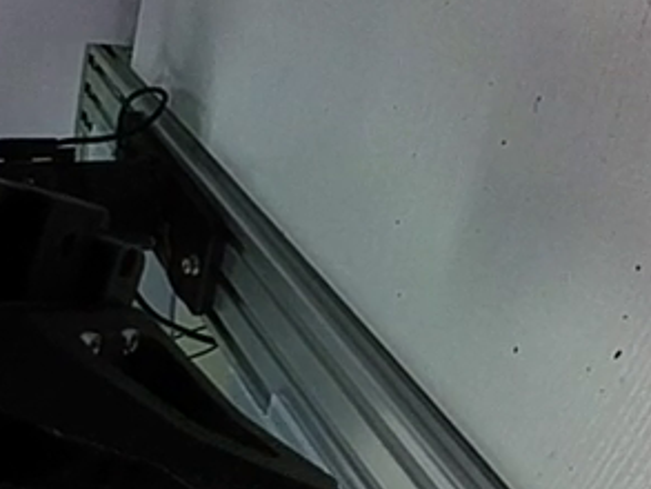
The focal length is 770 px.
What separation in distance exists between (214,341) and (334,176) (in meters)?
0.165

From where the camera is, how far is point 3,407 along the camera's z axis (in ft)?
0.480

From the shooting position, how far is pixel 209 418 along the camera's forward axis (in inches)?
6.88

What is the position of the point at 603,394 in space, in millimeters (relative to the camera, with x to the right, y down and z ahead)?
(98, 51, 254)

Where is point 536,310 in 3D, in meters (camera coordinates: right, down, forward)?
(0.080, 0.024, 0.281)

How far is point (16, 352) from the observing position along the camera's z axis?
0.147 m

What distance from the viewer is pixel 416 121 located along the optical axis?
335mm

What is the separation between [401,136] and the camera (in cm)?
34.5

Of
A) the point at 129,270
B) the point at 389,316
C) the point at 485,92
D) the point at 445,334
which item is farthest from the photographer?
the point at 389,316

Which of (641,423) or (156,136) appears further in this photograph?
(156,136)

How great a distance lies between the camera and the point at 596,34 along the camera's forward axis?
249 mm

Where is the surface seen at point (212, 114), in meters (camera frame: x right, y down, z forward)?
(-0.076, -0.089, 0.512)

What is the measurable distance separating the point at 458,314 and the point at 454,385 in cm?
3.2

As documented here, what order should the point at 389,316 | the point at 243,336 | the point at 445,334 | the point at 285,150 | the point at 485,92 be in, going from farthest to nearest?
the point at 243,336, the point at 285,150, the point at 389,316, the point at 445,334, the point at 485,92

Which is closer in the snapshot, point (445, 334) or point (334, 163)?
point (445, 334)

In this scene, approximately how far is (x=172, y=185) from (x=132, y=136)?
8.0 cm

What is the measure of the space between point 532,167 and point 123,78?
43.7cm

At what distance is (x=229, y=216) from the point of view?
0.474 m

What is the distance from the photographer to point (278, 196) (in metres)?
0.442

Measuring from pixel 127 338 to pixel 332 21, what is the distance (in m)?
0.253

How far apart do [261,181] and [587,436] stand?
263 mm

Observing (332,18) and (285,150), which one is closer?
(332,18)

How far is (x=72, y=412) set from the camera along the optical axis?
0.486 feet
